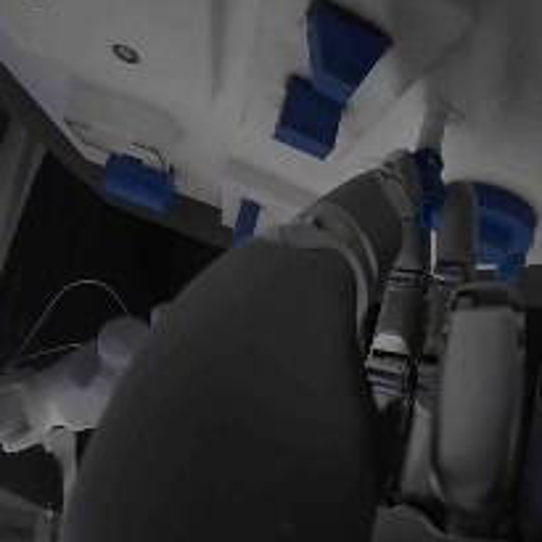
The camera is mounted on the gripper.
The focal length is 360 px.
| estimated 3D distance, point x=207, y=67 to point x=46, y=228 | 160cm |
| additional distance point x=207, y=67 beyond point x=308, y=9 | 5cm |
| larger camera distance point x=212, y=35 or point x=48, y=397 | point x=48, y=397 |
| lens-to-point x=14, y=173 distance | 153cm |
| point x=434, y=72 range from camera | 10cm |
